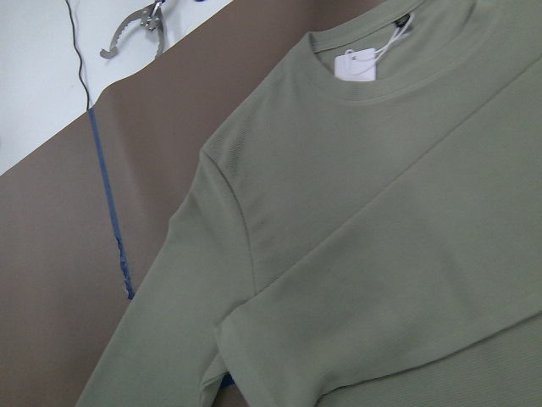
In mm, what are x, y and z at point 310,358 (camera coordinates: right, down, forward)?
(34, 140, 351)

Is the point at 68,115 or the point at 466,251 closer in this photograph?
the point at 466,251

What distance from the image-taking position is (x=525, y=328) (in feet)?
0.947

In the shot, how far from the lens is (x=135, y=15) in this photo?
2.208 ft

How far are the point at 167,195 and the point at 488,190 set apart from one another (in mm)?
333

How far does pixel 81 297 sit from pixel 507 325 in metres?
0.467

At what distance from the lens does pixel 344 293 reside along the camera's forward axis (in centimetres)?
35.1

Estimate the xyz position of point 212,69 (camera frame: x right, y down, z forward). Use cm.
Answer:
(-7.0, -15.8, 46.5)

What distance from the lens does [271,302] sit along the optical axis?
0.381 m

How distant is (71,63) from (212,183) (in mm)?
522

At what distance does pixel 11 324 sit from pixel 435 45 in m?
0.635

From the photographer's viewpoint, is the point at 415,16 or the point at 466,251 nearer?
the point at 466,251

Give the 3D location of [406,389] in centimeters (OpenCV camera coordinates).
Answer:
(10.9, 15.3, 31.9)

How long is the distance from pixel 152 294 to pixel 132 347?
2.53 inches

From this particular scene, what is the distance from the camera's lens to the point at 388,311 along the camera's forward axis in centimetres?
33.1

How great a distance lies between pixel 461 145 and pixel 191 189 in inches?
11.07

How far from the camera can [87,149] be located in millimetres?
540

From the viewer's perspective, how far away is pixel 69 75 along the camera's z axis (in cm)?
75.7

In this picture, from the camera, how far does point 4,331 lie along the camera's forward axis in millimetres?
555

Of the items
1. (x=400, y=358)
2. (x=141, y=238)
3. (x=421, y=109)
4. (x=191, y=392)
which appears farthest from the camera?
(x=141, y=238)

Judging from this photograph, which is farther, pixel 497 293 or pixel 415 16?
pixel 415 16

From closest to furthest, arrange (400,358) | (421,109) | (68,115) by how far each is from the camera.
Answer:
(400,358)
(421,109)
(68,115)

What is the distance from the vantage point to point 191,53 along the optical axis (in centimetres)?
48.4
